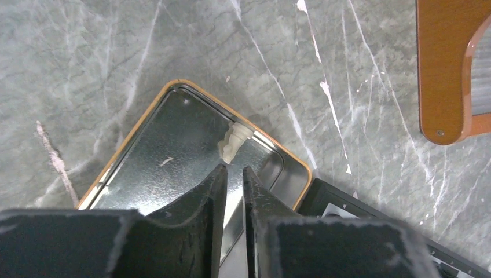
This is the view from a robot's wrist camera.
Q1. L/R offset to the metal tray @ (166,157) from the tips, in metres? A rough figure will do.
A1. 0.05 metres left

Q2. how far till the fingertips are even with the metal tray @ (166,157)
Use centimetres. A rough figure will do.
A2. around 3 centimetres

